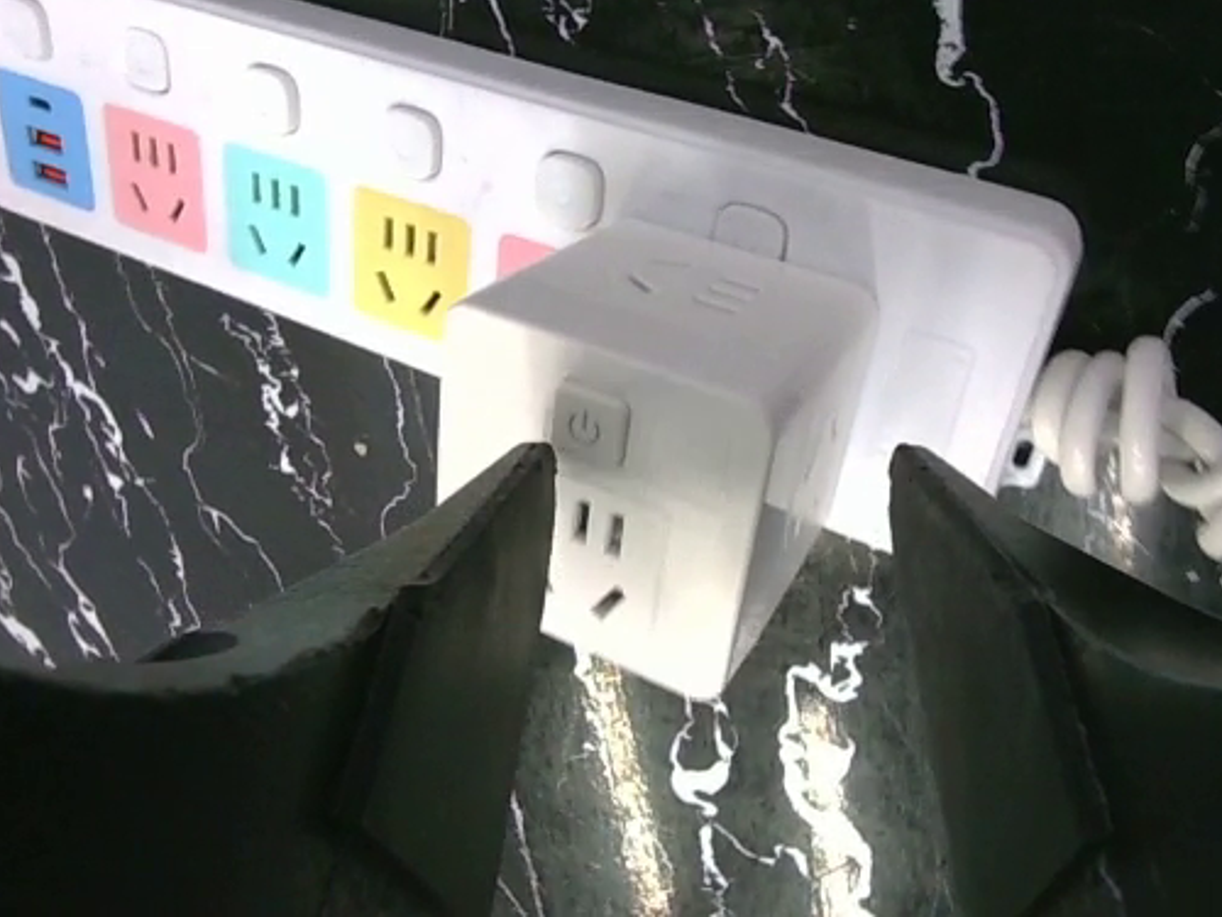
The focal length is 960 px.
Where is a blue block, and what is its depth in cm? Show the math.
Pixel: (45, 121)
Opposite edges: (36, 78), (53, 199)
Size in pixels = √((53 − 36)² + (199 − 78)²) = 122 px
Actual size ≈ 3.4 cm
Distance = focal length × actual size ÷ size in pixels = 960 × 3.4 ÷ 122 = 26.8 cm
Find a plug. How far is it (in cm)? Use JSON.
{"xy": [690, 368], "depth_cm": 14.3}
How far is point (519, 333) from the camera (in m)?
0.148
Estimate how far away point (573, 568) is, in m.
0.161
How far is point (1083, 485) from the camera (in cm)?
18.6
